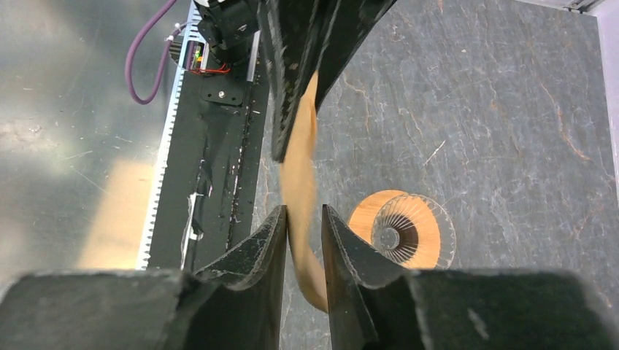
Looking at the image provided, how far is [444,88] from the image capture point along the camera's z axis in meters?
0.61

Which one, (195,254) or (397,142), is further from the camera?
(397,142)

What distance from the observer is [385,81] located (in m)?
0.59

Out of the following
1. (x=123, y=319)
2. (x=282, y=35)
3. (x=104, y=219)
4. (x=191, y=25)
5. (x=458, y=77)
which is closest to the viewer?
(x=123, y=319)

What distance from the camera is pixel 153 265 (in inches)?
18.33

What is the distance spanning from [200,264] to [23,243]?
0.25 m

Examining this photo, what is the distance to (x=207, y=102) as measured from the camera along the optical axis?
527 millimetres

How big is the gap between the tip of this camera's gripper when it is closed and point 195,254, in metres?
0.39

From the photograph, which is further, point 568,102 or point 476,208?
point 568,102

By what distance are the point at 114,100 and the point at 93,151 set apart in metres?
0.09

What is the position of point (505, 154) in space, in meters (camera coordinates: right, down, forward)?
(0.378, -0.041, 0.599)

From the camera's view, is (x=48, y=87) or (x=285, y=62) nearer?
(x=285, y=62)

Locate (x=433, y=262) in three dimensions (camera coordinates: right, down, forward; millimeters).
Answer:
(152, 107, 382)

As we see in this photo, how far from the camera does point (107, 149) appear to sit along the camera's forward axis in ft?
1.60

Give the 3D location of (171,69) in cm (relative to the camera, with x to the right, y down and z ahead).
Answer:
(-23.1, -18.0, 53.1)

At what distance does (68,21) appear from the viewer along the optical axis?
51.9cm

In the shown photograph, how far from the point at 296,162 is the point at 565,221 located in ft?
2.22

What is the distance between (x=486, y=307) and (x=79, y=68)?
0.64 m

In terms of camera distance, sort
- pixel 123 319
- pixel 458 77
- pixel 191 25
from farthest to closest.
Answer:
pixel 458 77 > pixel 191 25 > pixel 123 319

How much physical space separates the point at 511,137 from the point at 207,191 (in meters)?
0.57

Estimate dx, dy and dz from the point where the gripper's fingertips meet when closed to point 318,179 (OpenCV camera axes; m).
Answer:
(0.020, -0.012, 0.385)

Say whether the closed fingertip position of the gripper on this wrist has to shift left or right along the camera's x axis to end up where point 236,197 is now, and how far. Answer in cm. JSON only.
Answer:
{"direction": "left", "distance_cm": 11.4}

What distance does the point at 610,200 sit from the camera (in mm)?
614

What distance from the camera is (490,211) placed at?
22.47 inches

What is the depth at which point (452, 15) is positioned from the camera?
0.65 metres

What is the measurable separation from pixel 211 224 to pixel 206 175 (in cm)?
7.8

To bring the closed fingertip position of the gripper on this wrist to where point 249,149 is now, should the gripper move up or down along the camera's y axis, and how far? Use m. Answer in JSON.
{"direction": "up", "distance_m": 0.061}
